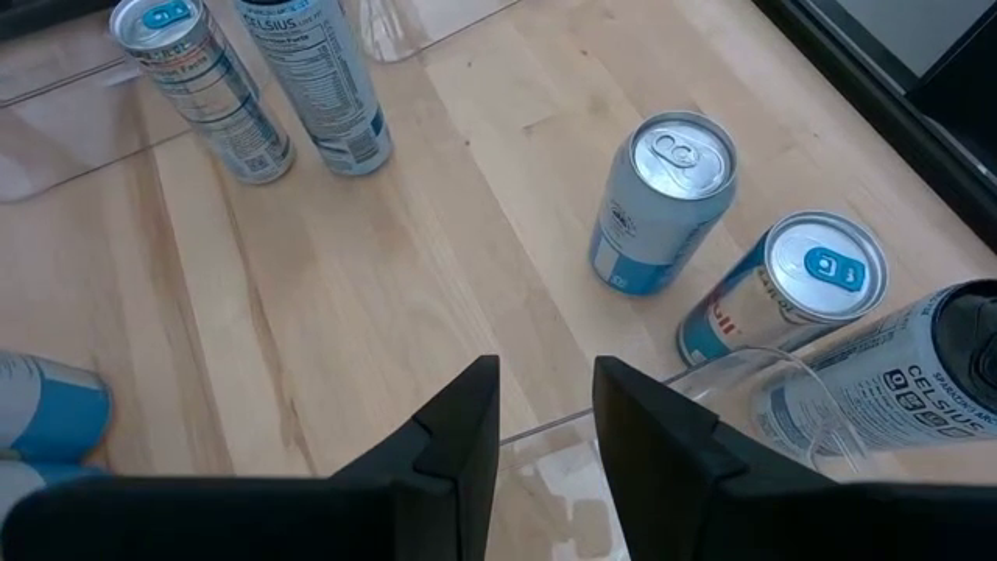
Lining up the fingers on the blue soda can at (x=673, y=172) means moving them 3 in right and 1 in up.
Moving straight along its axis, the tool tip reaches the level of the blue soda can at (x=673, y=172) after 6 in.
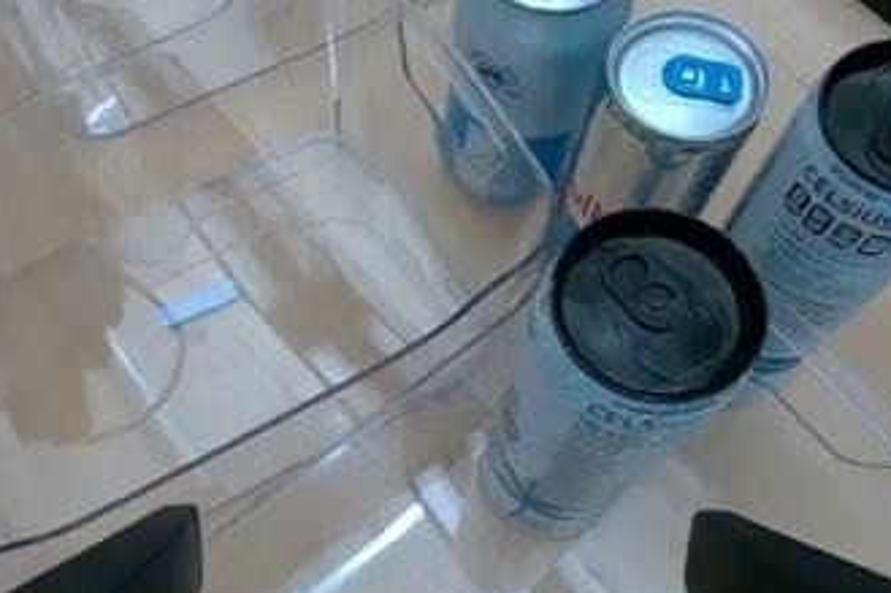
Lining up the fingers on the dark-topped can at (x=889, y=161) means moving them 5 in right and 1 in up.
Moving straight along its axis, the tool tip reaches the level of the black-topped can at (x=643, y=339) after 4 in.
